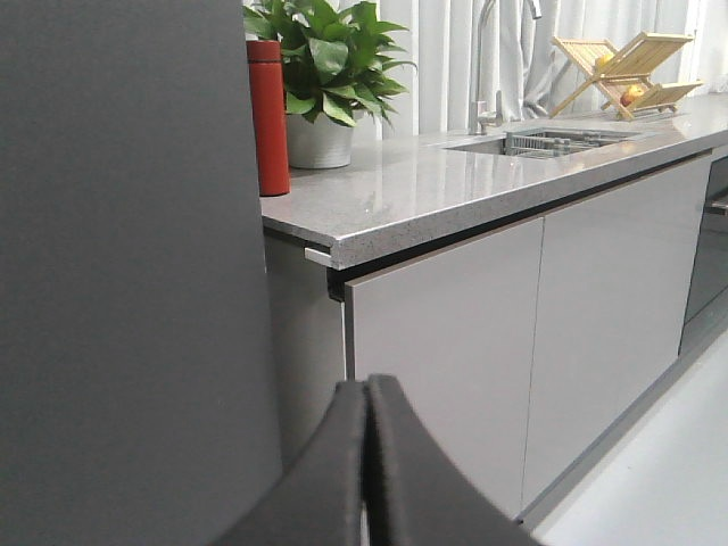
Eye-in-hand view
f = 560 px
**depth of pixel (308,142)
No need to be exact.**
112 cm

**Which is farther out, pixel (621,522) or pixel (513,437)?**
Pixel (621,522)

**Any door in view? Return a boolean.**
True

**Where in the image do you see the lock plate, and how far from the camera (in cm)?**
I can't spot any lock plate.

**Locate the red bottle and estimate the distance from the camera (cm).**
(269,114), 90 cm

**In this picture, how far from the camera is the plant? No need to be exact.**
102 cm

